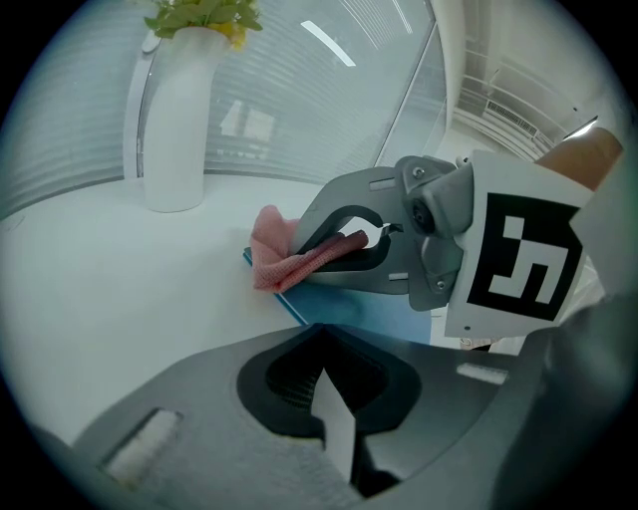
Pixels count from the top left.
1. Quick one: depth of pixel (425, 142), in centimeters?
Approx. 129 cm.
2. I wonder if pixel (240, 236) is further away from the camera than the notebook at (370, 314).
Yes.
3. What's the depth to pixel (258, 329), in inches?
Approx. 4 in.
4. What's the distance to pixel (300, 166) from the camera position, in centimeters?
Approx. 53 cm.
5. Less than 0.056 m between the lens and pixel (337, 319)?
No.
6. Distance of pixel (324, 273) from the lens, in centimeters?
Approx. 13 cm.
